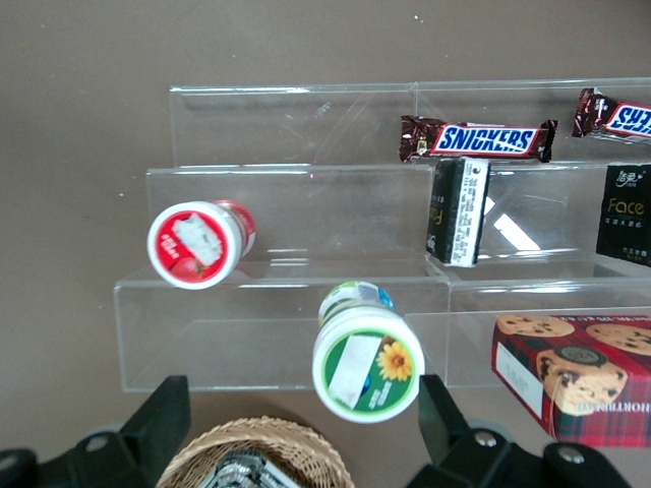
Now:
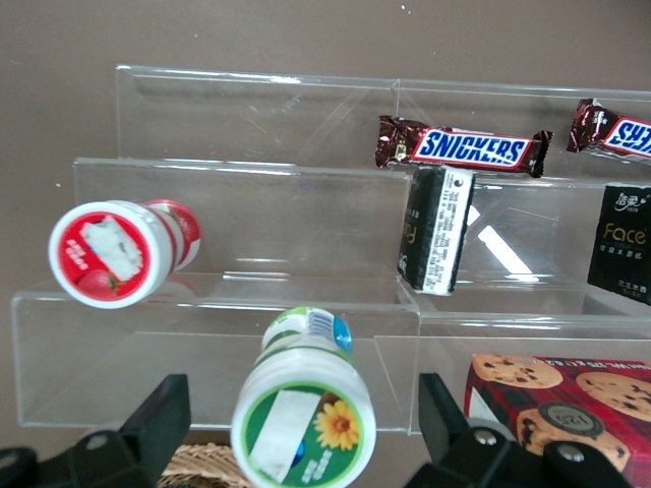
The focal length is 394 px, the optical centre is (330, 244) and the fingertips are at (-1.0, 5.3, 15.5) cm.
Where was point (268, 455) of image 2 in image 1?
[342, 387]
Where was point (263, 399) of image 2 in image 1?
[337, 343]
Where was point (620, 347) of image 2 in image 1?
[626, 304]
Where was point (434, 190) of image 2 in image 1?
[456, 178]
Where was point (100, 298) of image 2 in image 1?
[189, 281]
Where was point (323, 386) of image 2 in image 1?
[383, 331]
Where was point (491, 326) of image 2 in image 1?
[511, 291]
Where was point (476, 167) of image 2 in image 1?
[490, 156]
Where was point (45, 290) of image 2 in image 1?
[138, 279]
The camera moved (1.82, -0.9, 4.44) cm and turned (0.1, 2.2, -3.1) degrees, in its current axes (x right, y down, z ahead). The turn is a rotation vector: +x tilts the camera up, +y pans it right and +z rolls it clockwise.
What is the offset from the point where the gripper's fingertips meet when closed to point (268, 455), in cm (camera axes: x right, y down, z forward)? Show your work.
In image 1: (342, 387)
Lens distortion: small
Without the rotation = (342, 387) rotated by (-0.1, -2.2, 3.1) degrees = (319, 388)
Shift in y = 388 − 455 = -67 px
Pixels from centre = 388 − 244 = 144 px
Depth = (focal length × move down − pixels from centre × move ahead) ÷ shift = (394 × (-0.9) − 144 × 4.44) ÷ (-67) = (-354.6 − 639.36) ÷ (-67) = -993.96 ÷ (-67) = 14.8 cm
Right of the camera = (x − centre x) × depth ÷ focal length = (268 − 330) × 14.8 ÷ 394 = -2.3 cm
Down from the camera = (y − centre y) × depth ÷ focal length = (455 − 244) × 14.8 ÷ 394 = 7.9 cm
Offset = (right, down, depth) − fingertips = (-2.3, 7.9, 14.8) − (-1.0, 5.3, 15.5) = (-1.3, 2.6, -0.7) cm
Would closing now pinch that exact spot? no
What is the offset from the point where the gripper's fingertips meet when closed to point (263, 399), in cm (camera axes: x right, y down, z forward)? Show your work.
In image 1: (337, 343)
Lens distortion: small
Without the rotation = (337, 343) rotated by (-0.1, -2.2, 3.1) degrees = (316, 344)
Shift in y = 344 − 399 = -55 px
Pixels from centre = 344 − 244 = 100 px
Depth = (focal length × move down − pixels from centre × move ahead) ÷ shift = (394 × (-0.9) − 100 × 4.44) ÷ (-55) = (-354.6 − 444) ÷ (-55) = -798.6 ÷ (-55) = 14.5 cm
Right of the camera = (x − centre x) × depth ÷ focal length = (263 − 330) × 14.5 ÷ 394 = -2.5 cm
Down from the camera = (y − centre y) × depth ÷ focal length = (399 − 244) × 14.5 ÷ 394 = 5.7 cm
Offset = (right, down, depth) − fingertips = (-2.5, 5.7, 14.5) − (-1.0, 5.3, 15.5) = (-1.5, 0.4, -1.0) cm
Would closing now pinch that exact spot? yes
